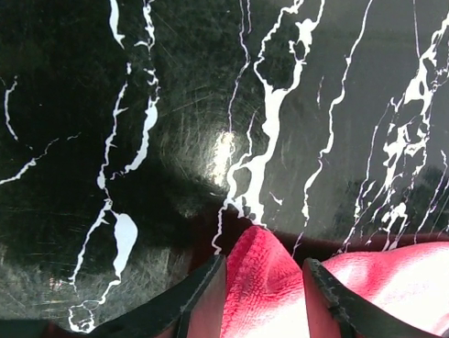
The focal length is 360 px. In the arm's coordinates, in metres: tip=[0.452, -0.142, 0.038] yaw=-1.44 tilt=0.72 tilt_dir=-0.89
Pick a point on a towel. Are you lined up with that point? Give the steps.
Towel: at (427, 285)
Where the gripper would land, going straight down: (260, 263)
Gap right in the picture ≈ 0.159 m
Gap up in the picture ≈ -0.088 m
Picture right, in the arm's axes = (cos(yaw), sin(yaw)) = (cos(-1.44), sin(-1.44)) = (0.130, -0.991)
Picture up, in the arm's axes = (-sin(yaw), cos(yaw)) = (0.991, 0.130)
Move = gap right × picture right + gap up × picture up = 0.159 × (0.130, -0.991) + (-0.088) × (0.991, 0.130) = (-0.067, -0.169) m
Target = tip + move = (0.452, -0.142) + (-0.067, -0.169) = (0.385, -0.311) m
Distance to move = √((-0.067)² + (-0.169)²) = 0.182 m
Lined up (within 0.02 m)? 0.182 ≥ 0.02, so no
